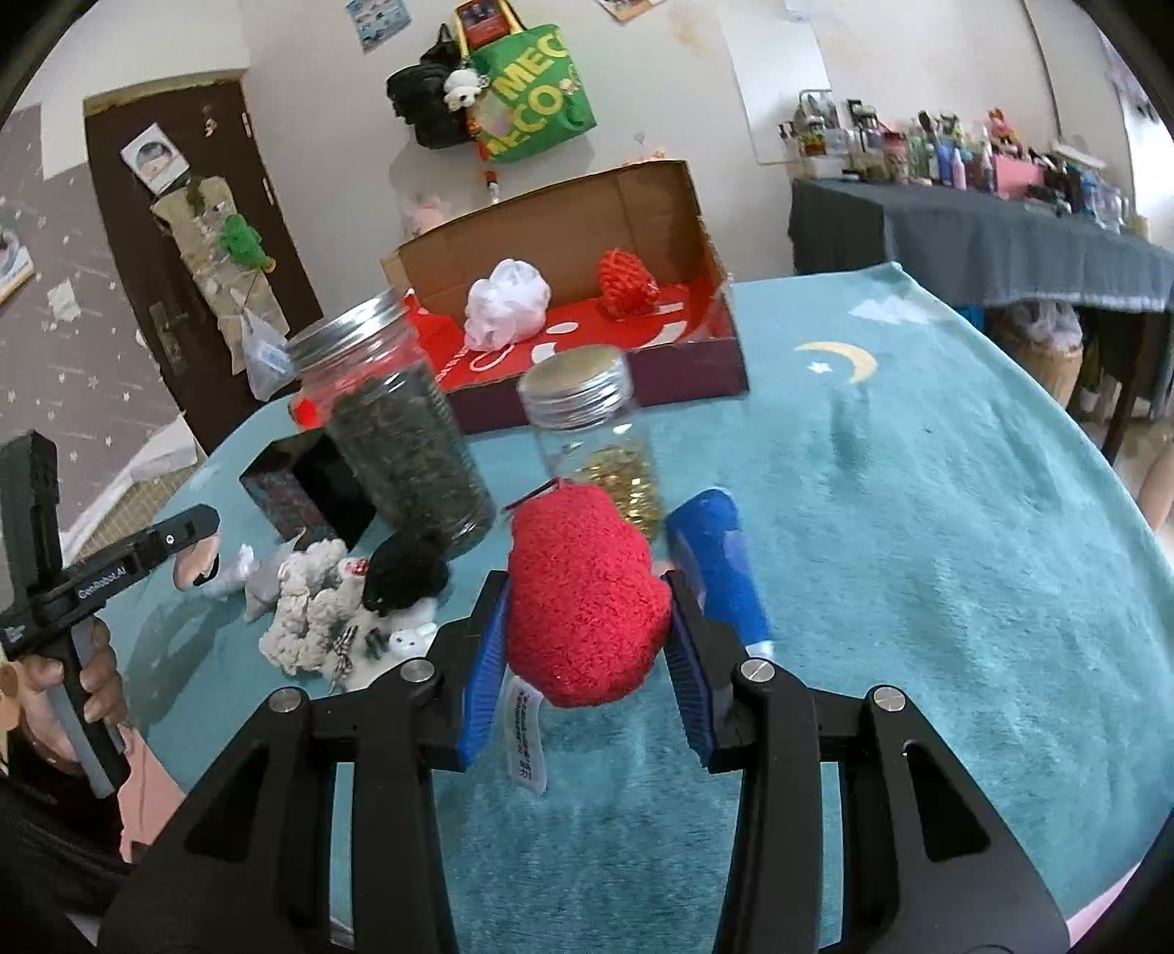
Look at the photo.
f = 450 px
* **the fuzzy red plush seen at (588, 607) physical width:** 3.7cm
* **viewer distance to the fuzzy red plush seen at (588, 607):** 9.7cm
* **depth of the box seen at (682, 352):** 23.7cm
